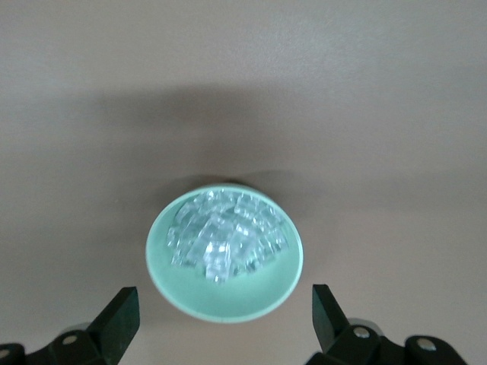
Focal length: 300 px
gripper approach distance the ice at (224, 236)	11.3 cm
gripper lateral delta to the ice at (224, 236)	left: 0.7 cm
